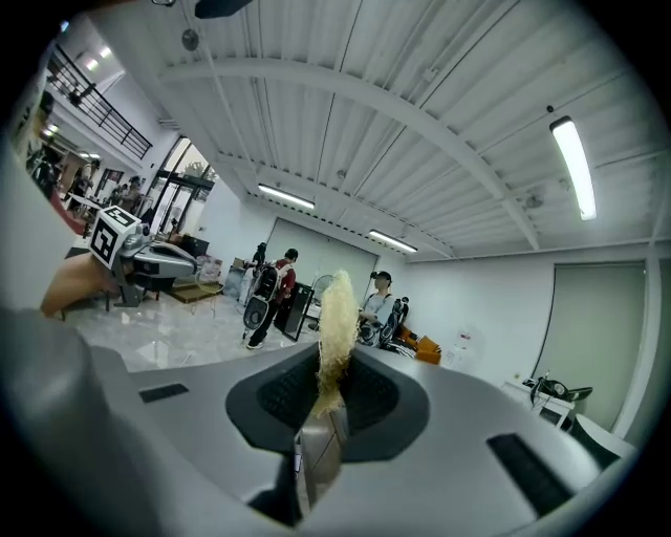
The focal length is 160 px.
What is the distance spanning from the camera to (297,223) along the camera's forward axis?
472.2 centimetres

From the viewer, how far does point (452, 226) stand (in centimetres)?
249.6

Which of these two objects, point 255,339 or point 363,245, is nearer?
point 255,339

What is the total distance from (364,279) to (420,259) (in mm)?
1902

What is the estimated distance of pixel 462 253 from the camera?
3.048 meters

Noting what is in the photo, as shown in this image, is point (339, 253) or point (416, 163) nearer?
point (416, 163)

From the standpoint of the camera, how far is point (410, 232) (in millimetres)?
3121

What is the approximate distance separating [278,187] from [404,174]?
9.096 feet

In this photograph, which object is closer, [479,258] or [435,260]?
[479,258]

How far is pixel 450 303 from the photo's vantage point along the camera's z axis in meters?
3.078

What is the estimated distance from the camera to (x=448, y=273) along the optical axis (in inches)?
135.37

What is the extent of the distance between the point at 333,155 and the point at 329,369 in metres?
2.475

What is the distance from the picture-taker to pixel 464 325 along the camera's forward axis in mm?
2527

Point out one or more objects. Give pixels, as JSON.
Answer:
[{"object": "scrubber", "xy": [336, 324]}]

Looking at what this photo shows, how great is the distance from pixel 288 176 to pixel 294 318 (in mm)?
2749

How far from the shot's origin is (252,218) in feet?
14.464

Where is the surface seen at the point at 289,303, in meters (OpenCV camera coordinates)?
(-0.937, 0.767, 3.067)

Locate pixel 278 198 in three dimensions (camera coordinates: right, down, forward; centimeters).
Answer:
(-164.9, -190.8, 414.9)
